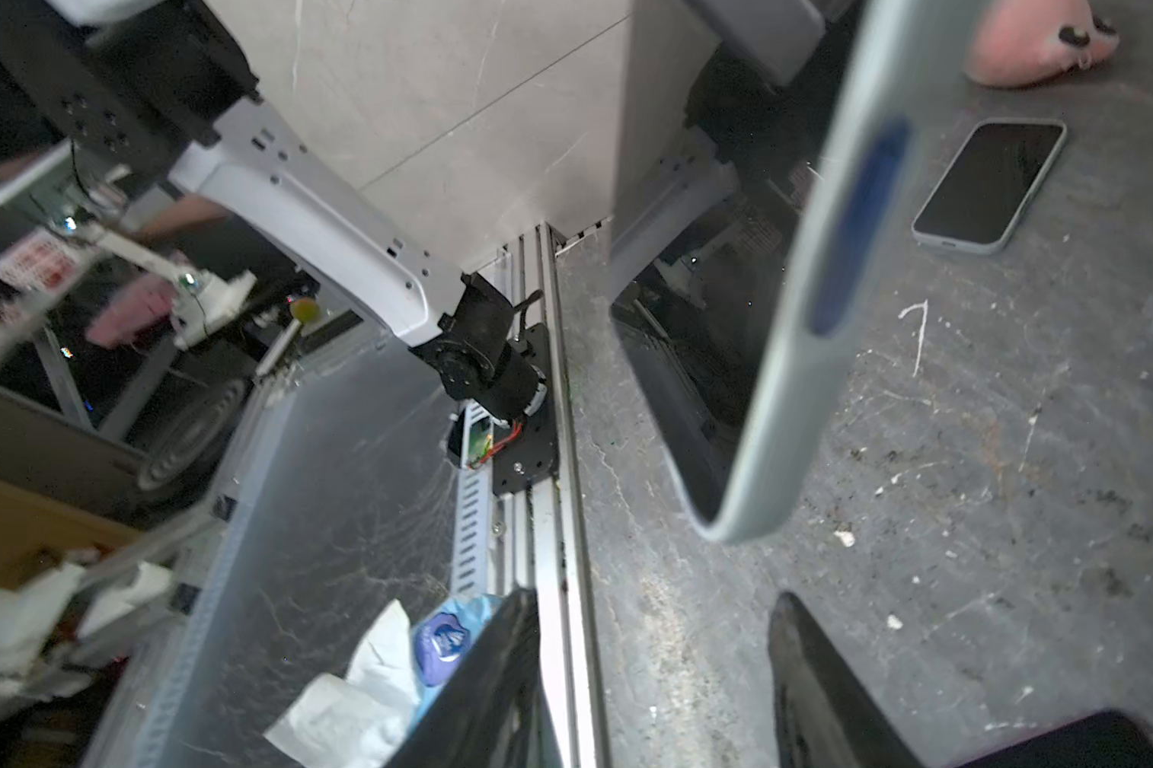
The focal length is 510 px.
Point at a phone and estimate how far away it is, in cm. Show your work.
Pixel: (976, 204)
Endpoints: (954, 159), (1027, 203)
Size in pixels = √((1027 - 954)² + (203 - 159)²) = 85 px
Physical size ≈ 7.7 cm
Distance from the camera = focal length · physical size / size in pixels = 510 · 7.7 / 85 = 46.2 cm
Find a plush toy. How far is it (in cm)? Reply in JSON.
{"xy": [1037, 36], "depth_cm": 46.3}
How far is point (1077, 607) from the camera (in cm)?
27.3
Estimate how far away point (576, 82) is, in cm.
67.3
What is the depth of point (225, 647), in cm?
53.5
